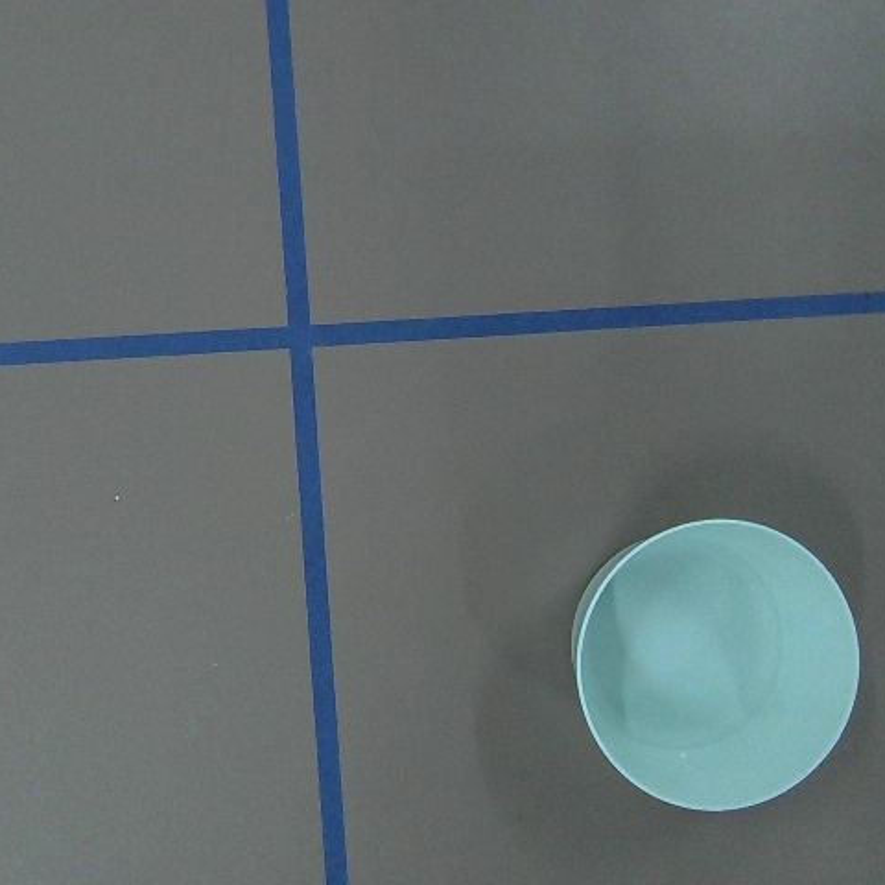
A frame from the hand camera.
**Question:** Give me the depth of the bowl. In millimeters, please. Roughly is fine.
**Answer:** That's 397 millimetres.

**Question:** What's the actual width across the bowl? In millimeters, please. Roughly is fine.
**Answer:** My estimate is 121 millimetres.

